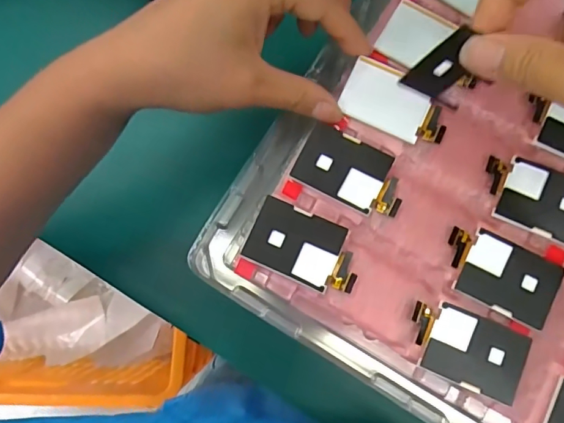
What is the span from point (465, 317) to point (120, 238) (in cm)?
23.6

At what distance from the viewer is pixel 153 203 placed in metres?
0.363

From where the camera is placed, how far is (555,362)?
0.238 m

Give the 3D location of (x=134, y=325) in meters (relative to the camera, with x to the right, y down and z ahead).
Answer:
(-0.250, 0.194, 0.810)

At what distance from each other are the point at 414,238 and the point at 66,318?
2.375ft

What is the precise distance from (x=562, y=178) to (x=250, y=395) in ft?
0.914

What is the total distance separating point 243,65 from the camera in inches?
8.66

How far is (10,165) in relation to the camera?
224 millimetres

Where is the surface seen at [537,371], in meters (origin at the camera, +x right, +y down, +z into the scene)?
(0.128, 0.080, 0.238)

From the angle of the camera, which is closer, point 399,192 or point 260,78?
point 260,78

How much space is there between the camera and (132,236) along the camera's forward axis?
1.143 feet

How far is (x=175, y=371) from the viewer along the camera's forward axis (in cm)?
62.3

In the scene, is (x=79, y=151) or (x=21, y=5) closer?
(x=79, y=151)

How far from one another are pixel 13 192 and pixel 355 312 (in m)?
0.181

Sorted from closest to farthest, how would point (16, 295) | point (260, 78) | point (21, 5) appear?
1. point (260, 78)
2. point (21, 5)
3. point (16, 295)

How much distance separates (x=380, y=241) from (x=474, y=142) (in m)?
0.076

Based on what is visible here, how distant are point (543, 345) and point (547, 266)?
4.0cm

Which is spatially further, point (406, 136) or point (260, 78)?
point (406, 136)

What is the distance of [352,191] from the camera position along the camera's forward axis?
0.809 ft

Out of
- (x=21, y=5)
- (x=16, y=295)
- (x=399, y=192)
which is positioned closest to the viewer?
(x=399, y=192)

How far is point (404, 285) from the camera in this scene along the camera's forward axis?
244 millimetres

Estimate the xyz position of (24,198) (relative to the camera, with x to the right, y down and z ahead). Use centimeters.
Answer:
(-13.3, -0.7, 24.6)

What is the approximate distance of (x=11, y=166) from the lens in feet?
0.738
